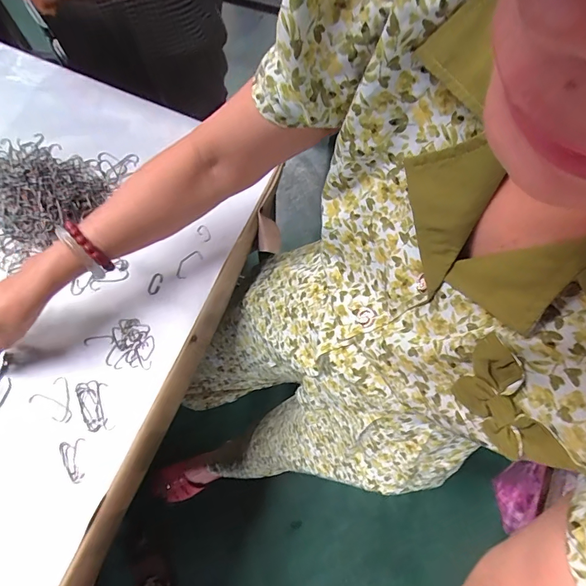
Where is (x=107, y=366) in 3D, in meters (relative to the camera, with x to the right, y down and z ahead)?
(-0.218, 0.087, 0.475)

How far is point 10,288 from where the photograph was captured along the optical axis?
1.269 ft

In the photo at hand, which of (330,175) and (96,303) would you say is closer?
(330,175)

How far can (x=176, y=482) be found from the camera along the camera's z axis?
1.098 m

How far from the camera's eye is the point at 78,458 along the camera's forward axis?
44.5 cm

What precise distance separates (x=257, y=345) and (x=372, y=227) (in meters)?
0.292

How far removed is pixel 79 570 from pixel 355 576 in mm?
905

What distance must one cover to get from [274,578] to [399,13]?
4.061 feet

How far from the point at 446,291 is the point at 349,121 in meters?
0.140

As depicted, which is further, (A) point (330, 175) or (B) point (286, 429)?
(B) point (286, 429)

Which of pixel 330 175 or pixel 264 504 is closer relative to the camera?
pixel 330 175

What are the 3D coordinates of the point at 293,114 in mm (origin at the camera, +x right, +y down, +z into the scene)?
(0, -138, 311)

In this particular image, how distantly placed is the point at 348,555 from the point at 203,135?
115.3 centimetres

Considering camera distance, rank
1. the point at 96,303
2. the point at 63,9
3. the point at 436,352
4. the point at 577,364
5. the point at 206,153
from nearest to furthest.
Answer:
the point at 577,364, the point at 436,352, the point at 206,153, the point at 96,303, the point at 63,9

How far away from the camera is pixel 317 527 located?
111.2 cm

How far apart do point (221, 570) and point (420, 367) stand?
1.005m

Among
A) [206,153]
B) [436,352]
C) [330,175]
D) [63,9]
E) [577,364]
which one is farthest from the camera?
[63,9]

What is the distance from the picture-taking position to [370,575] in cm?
109.1

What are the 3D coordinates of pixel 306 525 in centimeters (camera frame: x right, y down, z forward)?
(3.8, 64.0, 110.8)

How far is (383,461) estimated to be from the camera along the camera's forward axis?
1.581 ft

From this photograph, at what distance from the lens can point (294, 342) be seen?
0.492m

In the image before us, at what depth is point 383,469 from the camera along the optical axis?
1.607 ft

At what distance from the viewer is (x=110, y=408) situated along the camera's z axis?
46.2 cm
